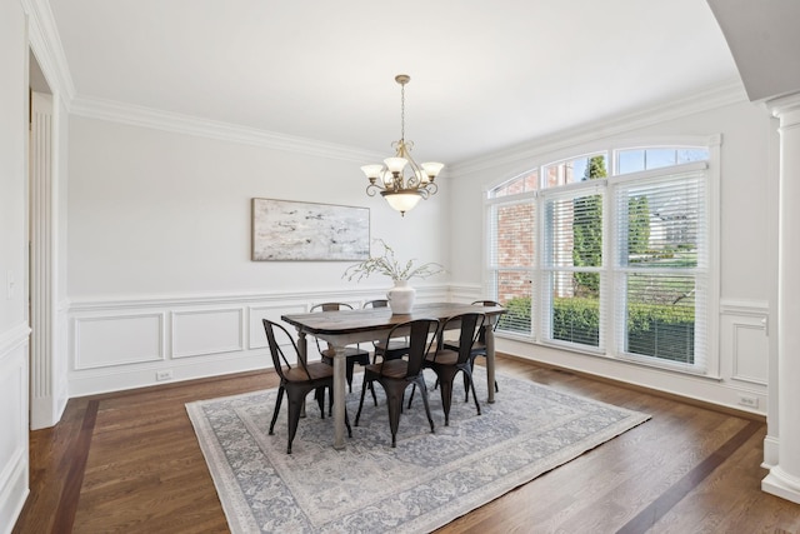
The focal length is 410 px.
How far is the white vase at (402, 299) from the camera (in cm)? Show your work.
Edges: (401, 280), (401, 314)
Physical span ≈ 30.2 cm
Apparent span = 314 − 280 = 34 px
Distance from the camera = focal length × physical span ÷ apparent span = 410 × 30.2 ÷ 34 = 364.2 cm
